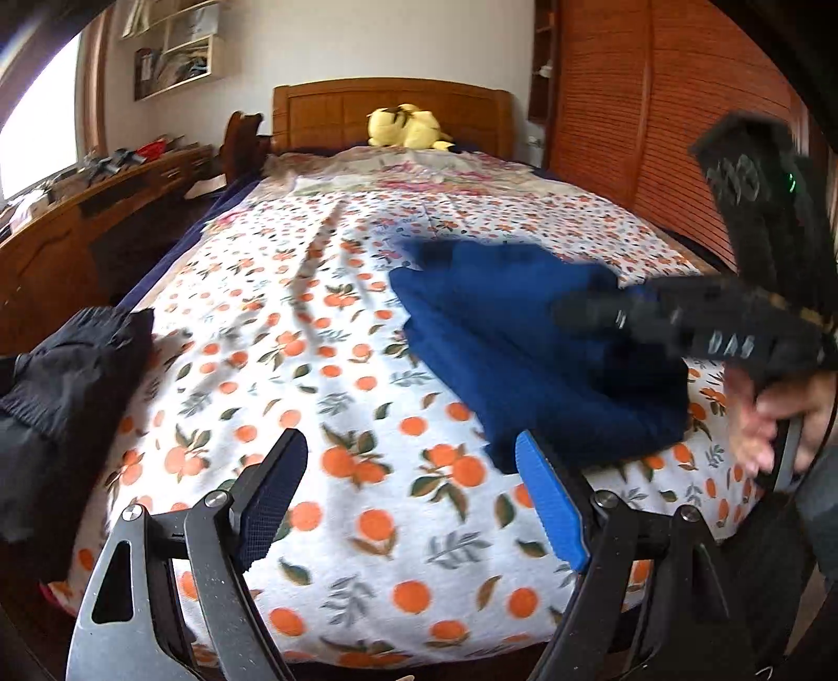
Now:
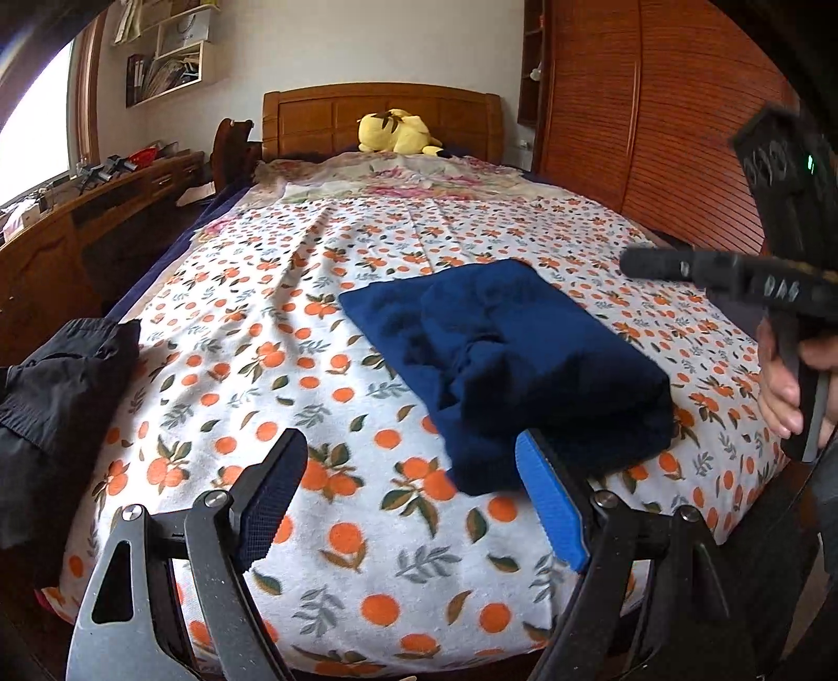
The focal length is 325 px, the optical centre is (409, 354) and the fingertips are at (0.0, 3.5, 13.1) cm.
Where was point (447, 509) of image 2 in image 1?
[476, 495]
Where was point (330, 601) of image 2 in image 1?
[361, 589]
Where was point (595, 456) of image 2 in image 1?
[612, 446]
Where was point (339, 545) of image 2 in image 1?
[369, 532]
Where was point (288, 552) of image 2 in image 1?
[317, 540]
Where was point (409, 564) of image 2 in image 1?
[440, 550]
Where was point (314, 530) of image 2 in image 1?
[344, 517]
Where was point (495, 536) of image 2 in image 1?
[522, 522]
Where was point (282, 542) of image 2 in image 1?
[311, 531]
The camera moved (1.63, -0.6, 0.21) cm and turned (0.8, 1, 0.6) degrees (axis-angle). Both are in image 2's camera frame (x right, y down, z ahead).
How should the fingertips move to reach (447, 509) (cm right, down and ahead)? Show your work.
In image 1: (476, 495)
Lens distortion: too large to triangulate
Estimated depth ≈ 19.1 cm
Right of the camera ≈ 2.5 cm
Down from the camera ≈ 10.0 cm
From the fingertips = (right, down, depth) − fingertips = (2.5, 10.0, 19.1) − (0.0, 3.5, 13.1) = (2.5, 6.5, 6.0) cm
Would closing now pinch that exact spot? no
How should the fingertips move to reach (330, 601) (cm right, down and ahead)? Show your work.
In image 1: (361, 589)
Lens distortion: too large to triangulate
Estimated depth ≈ 13.5 cm
Right of the camera ≈ -4.3 cm
Down from the camera ≈ 13.5 cm
From the fingertips = (right, down, depth) − fingertips = (-4.3, 13.5, 13.5) − (0.0, 3.5, 13.1) = (-4.3, 10.0, 0.4) cm
Would closing now pinch that exact spot? no
